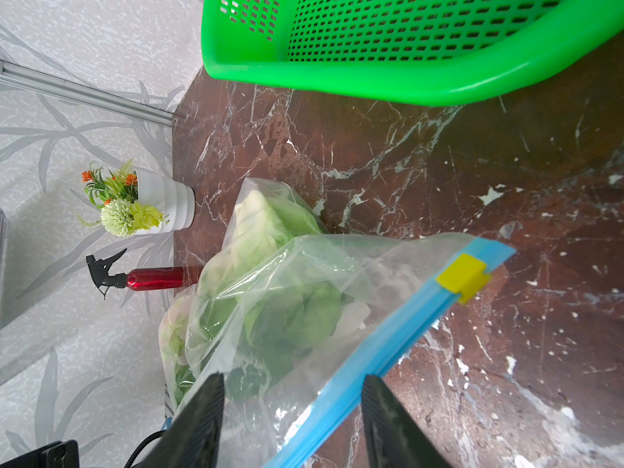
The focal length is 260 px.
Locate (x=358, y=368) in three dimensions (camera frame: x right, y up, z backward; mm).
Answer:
(18, -50, -105)

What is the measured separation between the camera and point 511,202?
6.96 inches

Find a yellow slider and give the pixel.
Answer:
[461,277]

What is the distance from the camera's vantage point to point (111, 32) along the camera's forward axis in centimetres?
50.2

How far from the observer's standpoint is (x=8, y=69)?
1.731 ft

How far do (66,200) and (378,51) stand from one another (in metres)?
0.754

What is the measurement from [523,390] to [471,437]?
49mm

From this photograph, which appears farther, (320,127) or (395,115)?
(320,127)

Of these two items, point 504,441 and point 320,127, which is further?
point 320,127

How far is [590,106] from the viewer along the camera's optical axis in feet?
0.507

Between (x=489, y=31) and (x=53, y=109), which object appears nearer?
(x=489, y=31)

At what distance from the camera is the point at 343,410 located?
0.104m

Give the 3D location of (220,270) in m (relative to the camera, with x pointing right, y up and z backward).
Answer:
(-0.106, -0.039, -0.294)

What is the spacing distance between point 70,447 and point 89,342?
0.558 m

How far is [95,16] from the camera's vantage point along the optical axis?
18.45 inches

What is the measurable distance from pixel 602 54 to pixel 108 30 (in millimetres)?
722

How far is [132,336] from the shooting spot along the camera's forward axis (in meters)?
0.657

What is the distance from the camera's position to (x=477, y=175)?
19.0 centimetres
